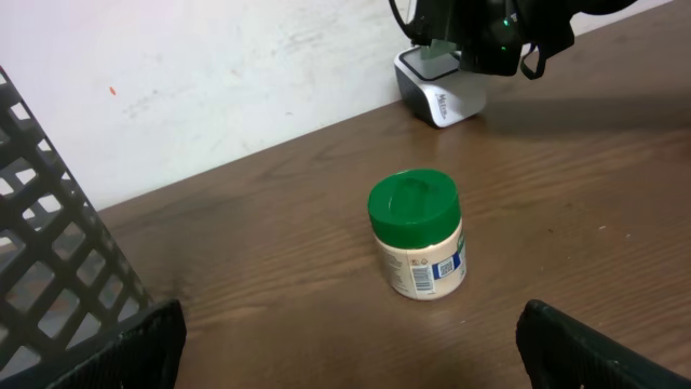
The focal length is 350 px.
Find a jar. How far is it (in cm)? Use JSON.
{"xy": [414, 206], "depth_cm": 24.6}
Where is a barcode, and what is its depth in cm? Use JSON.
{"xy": [423, 279], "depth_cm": 26.0}
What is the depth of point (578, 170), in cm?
35.2
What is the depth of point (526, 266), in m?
0.279
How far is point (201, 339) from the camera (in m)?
0.309
